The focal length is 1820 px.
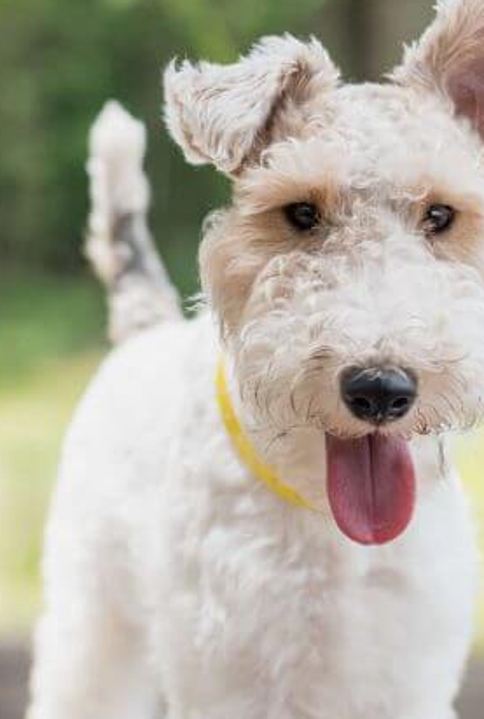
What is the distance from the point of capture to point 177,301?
9.64 feet

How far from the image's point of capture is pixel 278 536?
2049 mm

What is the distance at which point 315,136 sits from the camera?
1.91 meters

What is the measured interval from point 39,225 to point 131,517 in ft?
79.2

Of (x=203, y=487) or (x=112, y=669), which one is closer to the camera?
(x=203, y=487)

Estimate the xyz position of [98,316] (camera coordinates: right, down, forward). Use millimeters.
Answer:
(-1879, -554, 24051)

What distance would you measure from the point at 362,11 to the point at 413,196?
6.53 metres

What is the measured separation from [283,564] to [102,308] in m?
21.5

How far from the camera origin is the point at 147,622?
95.8 inches

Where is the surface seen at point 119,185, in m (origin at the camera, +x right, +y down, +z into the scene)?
(-0.19, -0.27, 2.88)

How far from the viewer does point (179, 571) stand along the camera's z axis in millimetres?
2142

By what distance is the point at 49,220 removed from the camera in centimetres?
2629

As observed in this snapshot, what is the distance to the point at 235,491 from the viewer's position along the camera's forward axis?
6.83 ft

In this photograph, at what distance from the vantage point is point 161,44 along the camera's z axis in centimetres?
2632

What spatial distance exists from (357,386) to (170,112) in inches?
16.1

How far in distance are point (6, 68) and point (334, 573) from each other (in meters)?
25.2

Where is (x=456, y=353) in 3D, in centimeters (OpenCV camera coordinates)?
(21, -1, 178)

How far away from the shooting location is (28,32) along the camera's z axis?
26688 millimetres

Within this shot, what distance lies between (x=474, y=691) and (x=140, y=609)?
5.28 metres
